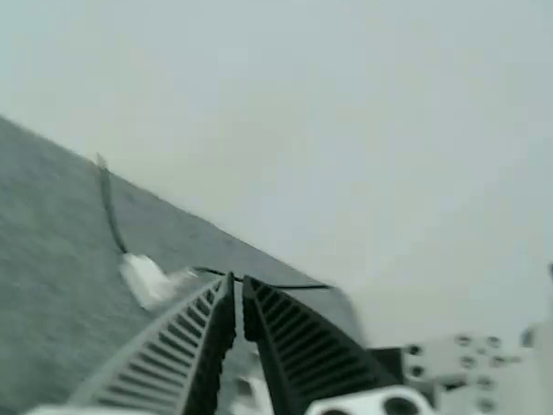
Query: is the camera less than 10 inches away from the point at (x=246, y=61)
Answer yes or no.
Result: No.
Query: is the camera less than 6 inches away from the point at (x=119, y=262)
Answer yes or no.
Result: No.
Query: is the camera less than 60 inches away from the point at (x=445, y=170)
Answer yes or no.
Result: Yes.
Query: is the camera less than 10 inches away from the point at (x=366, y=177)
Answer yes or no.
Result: No.
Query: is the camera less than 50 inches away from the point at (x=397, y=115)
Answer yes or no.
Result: Yes.
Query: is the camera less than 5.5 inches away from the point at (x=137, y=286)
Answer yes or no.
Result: No.
